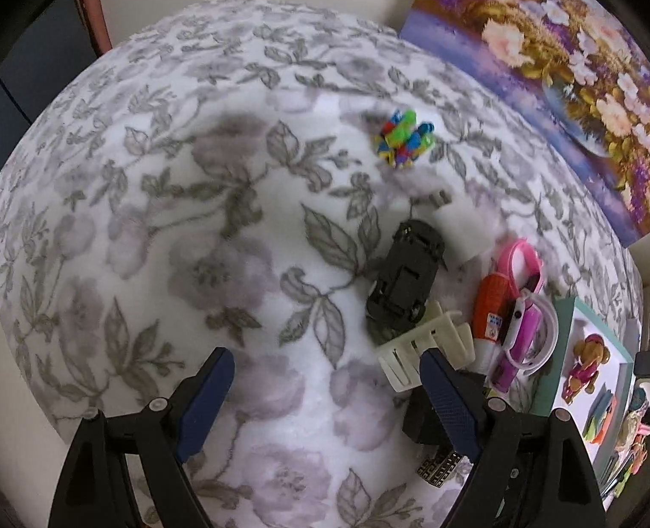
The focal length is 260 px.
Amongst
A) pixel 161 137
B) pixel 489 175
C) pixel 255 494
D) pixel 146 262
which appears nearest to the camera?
pixel 255 494

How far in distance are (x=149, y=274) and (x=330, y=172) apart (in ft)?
0.505

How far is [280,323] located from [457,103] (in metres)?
0.321

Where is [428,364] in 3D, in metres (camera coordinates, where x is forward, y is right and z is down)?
(0.101, 0.045, 0.043)

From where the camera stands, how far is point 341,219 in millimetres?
183

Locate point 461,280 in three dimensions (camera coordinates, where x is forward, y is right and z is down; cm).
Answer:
(18.3, 10.5, 1.1)

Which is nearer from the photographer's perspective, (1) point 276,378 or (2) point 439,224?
(1) point 276,378

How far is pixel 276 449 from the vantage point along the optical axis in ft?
0.438

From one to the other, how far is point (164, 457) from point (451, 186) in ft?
0.834

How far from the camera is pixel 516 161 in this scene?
223 mm

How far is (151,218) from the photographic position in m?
0.165

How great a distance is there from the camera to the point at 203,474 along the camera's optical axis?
0.119 meters

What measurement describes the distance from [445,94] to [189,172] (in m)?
0.303

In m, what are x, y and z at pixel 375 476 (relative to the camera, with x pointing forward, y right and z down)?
(0.134, 0.035, 0.146)

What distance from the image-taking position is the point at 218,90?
0.211 m

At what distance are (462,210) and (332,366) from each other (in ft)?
0.465

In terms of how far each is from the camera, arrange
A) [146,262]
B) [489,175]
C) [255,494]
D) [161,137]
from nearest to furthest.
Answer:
[255,494] → [146,262] → [161,137] → [489,175]

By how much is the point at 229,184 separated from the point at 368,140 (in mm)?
123

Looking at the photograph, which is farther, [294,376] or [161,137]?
[161,137]

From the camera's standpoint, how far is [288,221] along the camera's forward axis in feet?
0.583

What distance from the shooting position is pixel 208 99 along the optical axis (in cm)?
20.3

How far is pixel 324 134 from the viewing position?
0.205 m

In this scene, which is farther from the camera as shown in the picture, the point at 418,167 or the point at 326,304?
the point at 418,167
